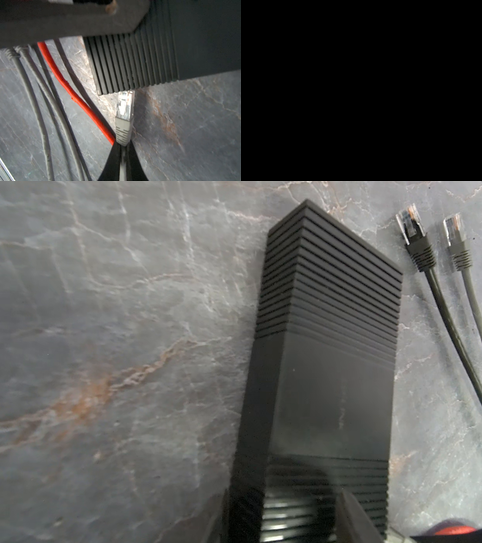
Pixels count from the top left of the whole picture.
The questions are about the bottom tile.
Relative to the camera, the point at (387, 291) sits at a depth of 11.5 centimeters.
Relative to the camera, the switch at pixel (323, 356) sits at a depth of 9.9 centimeters.
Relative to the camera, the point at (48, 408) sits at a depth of 8.5 centimeters.
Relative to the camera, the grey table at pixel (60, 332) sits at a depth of 8.7 centimeters.
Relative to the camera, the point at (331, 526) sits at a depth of 9.4 centimeters.
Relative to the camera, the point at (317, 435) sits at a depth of 9.5 centimeters.
